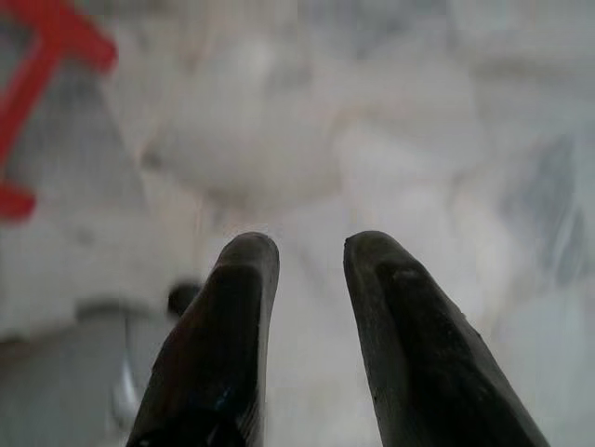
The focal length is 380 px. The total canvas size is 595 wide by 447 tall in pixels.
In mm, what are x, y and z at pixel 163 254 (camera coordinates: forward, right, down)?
(615, -217, 60)

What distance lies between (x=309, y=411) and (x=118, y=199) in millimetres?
470

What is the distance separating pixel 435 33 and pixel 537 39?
0.298m

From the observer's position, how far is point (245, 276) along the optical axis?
6.8cm

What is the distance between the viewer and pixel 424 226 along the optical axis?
0.637 m

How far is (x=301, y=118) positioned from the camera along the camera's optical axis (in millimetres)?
630

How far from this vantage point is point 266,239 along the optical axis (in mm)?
86

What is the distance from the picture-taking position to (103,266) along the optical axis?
0.611 meters

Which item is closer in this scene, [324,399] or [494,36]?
[324,399]

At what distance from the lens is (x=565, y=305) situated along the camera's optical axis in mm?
649

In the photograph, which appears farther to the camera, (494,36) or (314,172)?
(494,36)

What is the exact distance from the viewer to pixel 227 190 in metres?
0.621

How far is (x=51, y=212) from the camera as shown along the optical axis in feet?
2.001

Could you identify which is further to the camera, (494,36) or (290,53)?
(494,36)

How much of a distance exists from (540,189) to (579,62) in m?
0.365

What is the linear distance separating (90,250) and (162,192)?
14.8cm

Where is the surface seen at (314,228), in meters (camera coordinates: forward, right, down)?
(0.629, 0.031, 0.018)

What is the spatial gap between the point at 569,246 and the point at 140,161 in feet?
2.444

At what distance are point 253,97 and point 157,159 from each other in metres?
0.188

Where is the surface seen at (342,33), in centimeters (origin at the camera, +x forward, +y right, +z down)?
(63.4, 7.9, -31.2)

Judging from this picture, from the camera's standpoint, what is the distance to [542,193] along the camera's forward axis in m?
0.662
